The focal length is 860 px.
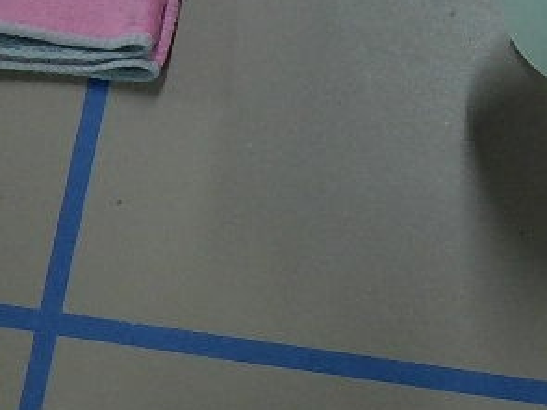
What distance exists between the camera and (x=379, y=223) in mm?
375

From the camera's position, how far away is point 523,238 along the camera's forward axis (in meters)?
0.364

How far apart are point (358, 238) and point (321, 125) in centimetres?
5.5

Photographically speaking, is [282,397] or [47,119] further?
[47,119]

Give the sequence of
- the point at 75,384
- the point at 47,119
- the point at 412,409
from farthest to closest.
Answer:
the point at 47,119 > the point at 75,384 > the point at 412,409

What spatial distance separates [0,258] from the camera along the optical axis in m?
0.399

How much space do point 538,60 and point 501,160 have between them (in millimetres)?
67

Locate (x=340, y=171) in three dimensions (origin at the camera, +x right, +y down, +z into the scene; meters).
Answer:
(0.030, -0.015, 0.383)

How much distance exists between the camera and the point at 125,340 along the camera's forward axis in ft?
1.254

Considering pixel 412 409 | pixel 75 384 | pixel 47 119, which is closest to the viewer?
pixel 412 409

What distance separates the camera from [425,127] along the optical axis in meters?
0.381

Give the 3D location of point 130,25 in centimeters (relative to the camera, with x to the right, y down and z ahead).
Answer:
(-6.2, -7.9, 39.4)

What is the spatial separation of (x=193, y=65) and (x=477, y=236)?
5.96 inches

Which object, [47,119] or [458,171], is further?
[47,119]

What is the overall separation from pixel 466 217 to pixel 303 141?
8.1 centimetres

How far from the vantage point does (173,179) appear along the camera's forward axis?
1.294ft

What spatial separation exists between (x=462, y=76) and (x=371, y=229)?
0.081 m

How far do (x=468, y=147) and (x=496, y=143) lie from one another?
13 millimetres

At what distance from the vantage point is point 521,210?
0.367 metres

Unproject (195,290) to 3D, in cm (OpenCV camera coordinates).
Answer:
(-3.4, 3.8, 38.2)

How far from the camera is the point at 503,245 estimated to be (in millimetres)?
364

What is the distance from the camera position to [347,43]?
39.5 centimetres

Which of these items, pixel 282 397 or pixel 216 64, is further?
pixel 216 64
